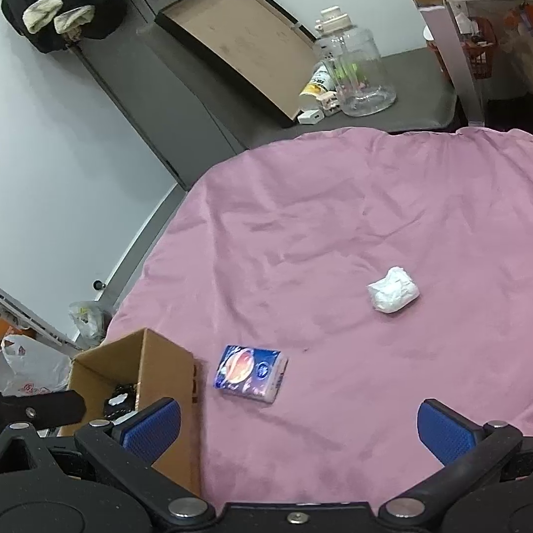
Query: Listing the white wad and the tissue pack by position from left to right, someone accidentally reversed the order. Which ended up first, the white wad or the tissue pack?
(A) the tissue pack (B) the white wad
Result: (B)
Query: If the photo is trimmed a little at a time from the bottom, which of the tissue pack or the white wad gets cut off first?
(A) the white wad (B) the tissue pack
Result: (B)
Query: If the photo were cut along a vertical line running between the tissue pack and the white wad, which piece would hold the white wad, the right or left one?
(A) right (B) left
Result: (A)
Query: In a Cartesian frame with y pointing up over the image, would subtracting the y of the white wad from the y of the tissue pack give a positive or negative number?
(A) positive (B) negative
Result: (B)
